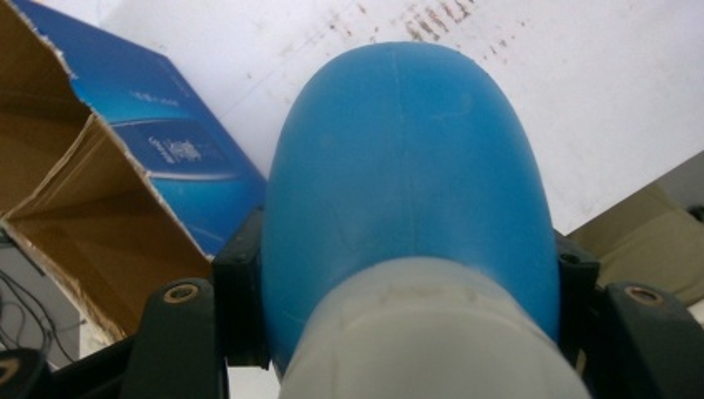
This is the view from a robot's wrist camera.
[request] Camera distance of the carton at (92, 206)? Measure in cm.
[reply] I'd say 28.6 centimetres.
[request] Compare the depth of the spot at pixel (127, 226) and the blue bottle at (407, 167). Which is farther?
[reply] The spot at pixel (127, 226), it's more distant.
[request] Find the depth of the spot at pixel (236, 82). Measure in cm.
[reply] Around 36.0 centimetres.
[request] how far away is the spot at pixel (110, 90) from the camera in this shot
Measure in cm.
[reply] That's 23.6 centimetres.
